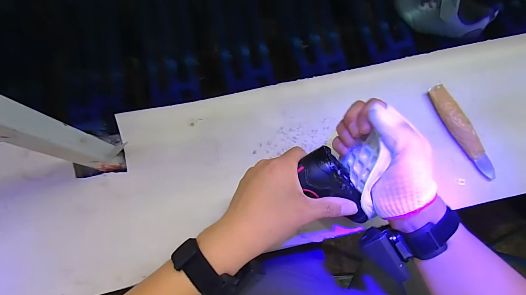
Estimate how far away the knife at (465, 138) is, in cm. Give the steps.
Opposite edges: (432, 87), (495, 177)
Physical size across the line of sight ≈ 17.1 cm
Apparent size = √((495 − 432)² + (177 − 87)²) = 110 px
Focal length ≈ 270 px
Distance = focal length × physical size / apparent size = 270 × 17.1 / 110 = 42.0 cm
